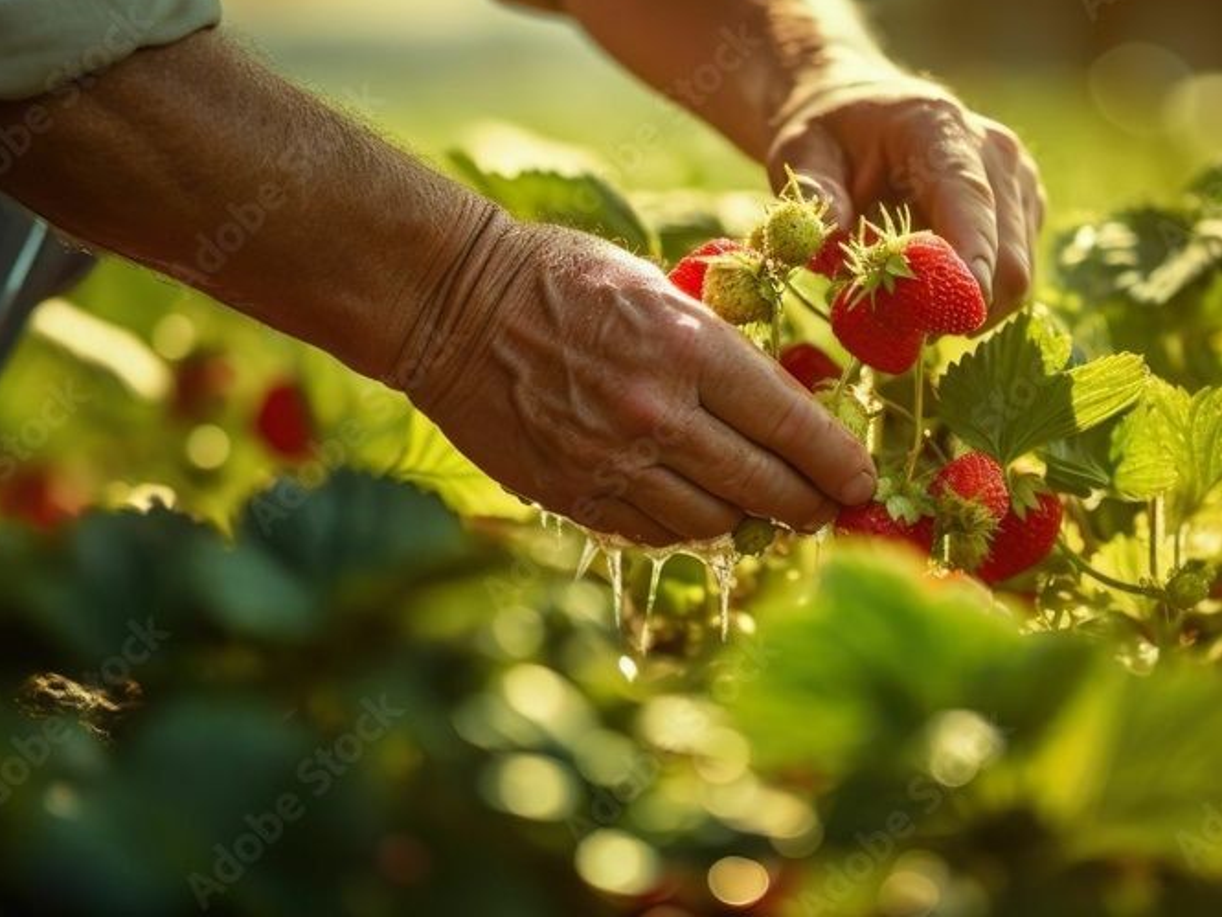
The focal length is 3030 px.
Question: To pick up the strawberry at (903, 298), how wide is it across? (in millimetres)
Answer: Close to 47 mm.

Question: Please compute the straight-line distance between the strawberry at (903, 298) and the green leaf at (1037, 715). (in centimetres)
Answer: I get 27.8 cm.

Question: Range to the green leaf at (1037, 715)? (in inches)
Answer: It's about 28.5 in away.

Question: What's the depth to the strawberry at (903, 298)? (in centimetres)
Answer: That's 97.9 cm.

